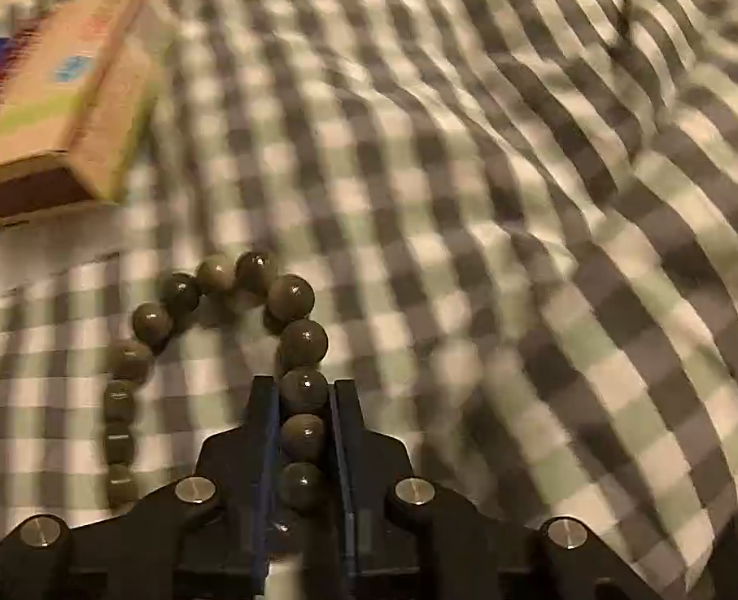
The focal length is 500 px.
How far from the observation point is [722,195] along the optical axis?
8.8 centimetres

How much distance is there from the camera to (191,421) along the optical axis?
121 mm

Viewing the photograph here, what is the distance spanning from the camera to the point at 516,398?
9.9 cm

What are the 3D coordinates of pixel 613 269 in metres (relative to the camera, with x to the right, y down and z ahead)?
(0.051, -0.005, 0.095)

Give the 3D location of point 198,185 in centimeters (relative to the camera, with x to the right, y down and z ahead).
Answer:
(-5.2, -3.5, 14.6)

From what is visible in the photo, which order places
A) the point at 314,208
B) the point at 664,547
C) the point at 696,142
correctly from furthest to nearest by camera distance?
the point at 314,208 > the point at 696,142 > the point at 664,547

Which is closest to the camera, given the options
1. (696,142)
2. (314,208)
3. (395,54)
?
(696,142)

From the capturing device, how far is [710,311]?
0.279 feet

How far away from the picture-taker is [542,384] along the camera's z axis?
0.095m

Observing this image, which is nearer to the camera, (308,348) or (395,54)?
(308,348)

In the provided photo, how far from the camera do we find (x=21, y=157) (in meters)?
0.117

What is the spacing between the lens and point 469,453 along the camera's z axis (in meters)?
0.105

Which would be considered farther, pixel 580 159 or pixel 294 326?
pixel 580 159

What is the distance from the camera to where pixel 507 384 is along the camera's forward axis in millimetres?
103

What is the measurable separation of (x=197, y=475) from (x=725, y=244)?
0.115 metres

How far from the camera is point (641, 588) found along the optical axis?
6.1 centimetres

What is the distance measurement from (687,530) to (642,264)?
2.14 inches

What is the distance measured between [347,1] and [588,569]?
201 mm

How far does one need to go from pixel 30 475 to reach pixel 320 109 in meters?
0.138

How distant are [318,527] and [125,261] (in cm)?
9.8

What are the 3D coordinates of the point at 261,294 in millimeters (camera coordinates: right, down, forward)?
(-28, -1, 128)

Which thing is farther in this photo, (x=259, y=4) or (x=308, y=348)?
(x=259, y=4)

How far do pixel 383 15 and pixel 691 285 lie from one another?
0.154 metres
